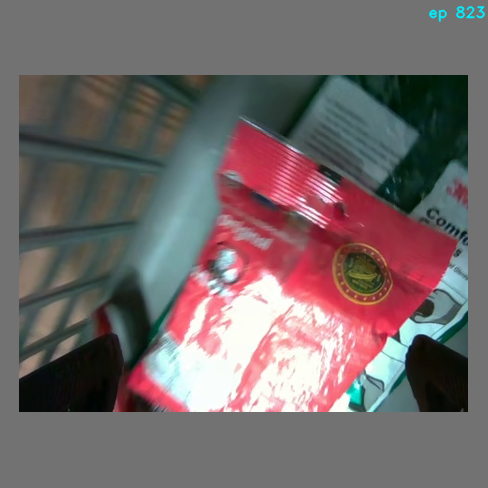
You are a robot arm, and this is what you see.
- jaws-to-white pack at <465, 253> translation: 10.2 centimetres to the right; 0.2 centimetres up; 6.2 centimetres forward
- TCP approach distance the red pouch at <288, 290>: 4.5 centimetres
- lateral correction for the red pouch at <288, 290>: Right
